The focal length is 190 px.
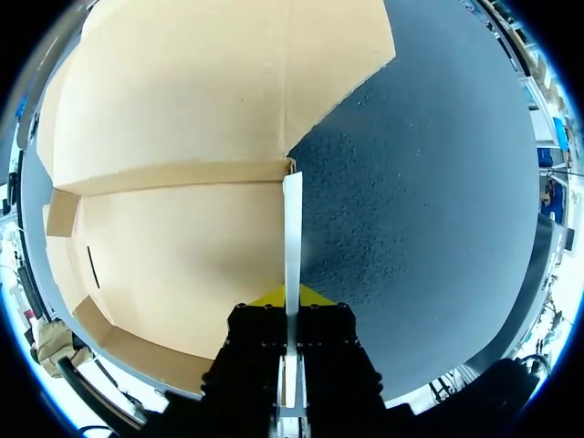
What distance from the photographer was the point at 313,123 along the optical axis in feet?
0.309

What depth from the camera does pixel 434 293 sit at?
0.116 m

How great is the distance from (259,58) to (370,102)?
0.072 meters

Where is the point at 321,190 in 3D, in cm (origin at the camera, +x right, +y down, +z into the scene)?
(1.5, -1.5, 10.1)

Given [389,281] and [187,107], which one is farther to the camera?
[389,281]

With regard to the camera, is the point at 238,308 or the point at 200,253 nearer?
the point at 238,308

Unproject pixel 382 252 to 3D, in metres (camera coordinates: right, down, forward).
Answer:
(0.054, 0.020, 0.108)

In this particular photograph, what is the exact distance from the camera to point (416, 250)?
10.9 centimetres

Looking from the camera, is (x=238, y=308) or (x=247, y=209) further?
(x=247, y=209)

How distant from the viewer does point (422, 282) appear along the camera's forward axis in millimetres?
113

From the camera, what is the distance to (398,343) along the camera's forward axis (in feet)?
0.407

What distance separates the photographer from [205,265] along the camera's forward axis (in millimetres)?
104

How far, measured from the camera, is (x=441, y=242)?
0.356 ft

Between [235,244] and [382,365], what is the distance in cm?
17.4

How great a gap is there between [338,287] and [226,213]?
7.9cm

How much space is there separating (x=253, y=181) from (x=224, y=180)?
0.015 m

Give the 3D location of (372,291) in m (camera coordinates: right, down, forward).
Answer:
(0.052, 0.047, 0.112)

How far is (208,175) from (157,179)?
0.036m

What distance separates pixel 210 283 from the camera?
10.6 centimetres

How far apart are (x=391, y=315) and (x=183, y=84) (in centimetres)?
21.2

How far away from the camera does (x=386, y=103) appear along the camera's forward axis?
92 mm
